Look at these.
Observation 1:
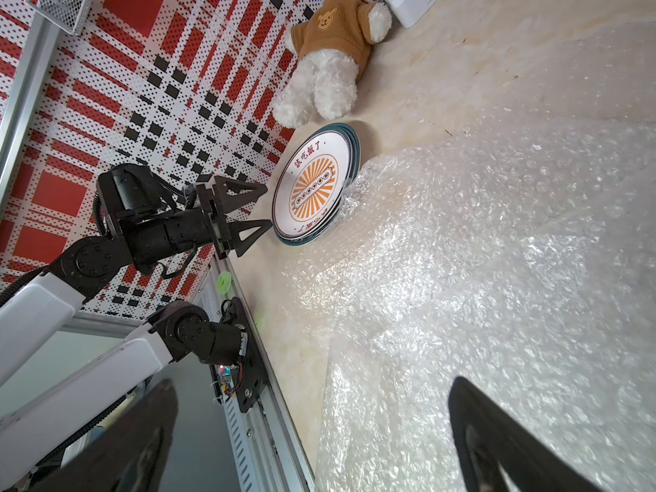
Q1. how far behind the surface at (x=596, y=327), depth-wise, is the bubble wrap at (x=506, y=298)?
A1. about 1.5 inches

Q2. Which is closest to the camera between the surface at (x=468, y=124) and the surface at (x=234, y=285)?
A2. the surface at (x=468, y=124)

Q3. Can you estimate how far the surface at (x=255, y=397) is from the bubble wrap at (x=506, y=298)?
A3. about 14.0 inches

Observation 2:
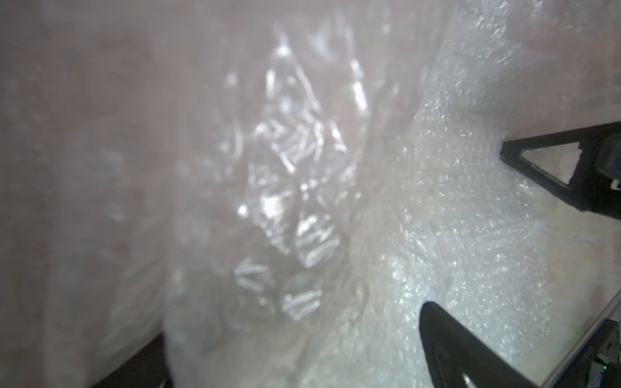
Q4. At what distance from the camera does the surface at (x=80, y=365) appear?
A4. about 3.1 inches

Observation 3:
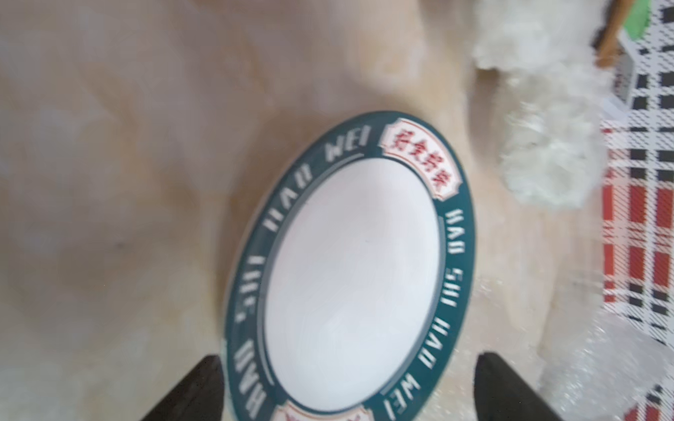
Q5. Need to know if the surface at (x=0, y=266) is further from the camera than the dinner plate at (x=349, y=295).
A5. no

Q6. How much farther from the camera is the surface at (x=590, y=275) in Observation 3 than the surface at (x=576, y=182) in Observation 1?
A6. 10.8 inches

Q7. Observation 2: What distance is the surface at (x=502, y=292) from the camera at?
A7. about 7.6 inches

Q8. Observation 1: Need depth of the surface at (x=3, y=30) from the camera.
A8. about 15.0 inches

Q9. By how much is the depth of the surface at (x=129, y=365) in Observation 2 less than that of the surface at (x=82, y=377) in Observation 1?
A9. 9.8 inches

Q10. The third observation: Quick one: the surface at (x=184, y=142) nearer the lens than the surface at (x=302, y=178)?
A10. yes

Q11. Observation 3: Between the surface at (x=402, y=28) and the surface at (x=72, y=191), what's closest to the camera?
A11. the surface at (x=72, y=191)

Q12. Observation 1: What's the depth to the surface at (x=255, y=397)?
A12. about 16.2 inches

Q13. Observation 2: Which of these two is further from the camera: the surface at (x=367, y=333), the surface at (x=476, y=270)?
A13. the surface at (x=476, y=270)

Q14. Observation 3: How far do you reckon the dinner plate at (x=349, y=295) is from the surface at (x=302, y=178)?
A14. about 2.9 inches

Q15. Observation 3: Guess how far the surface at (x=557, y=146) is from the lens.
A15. about 7.6 inches

